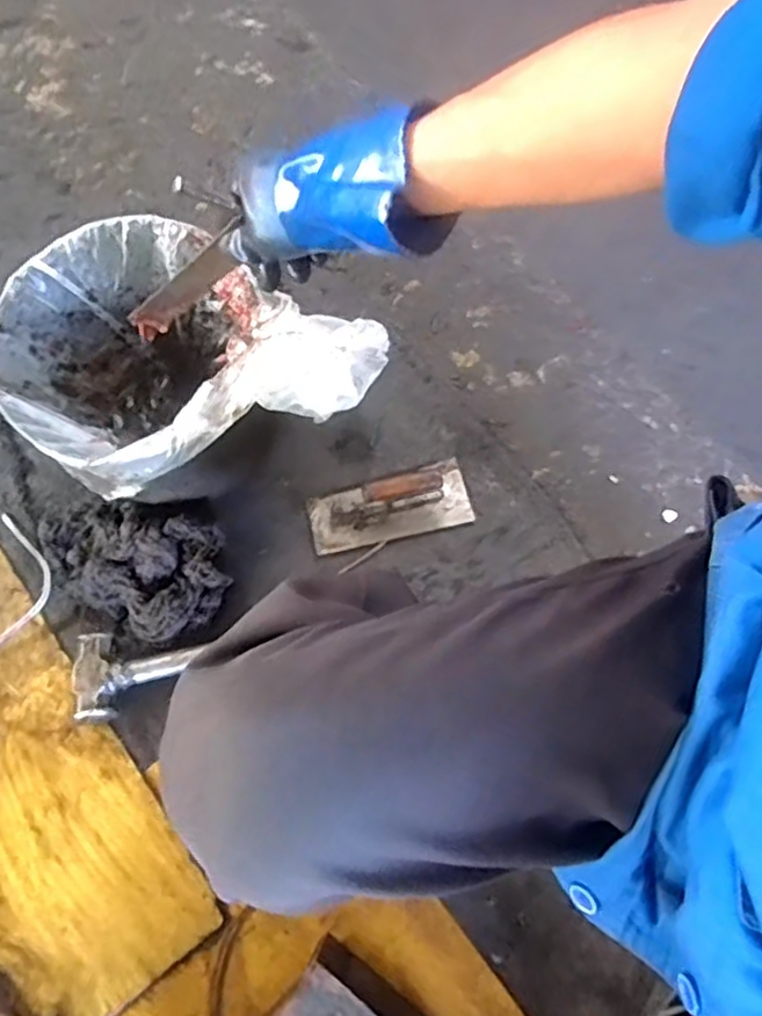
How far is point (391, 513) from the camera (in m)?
0.856
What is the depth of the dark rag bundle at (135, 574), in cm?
87.1
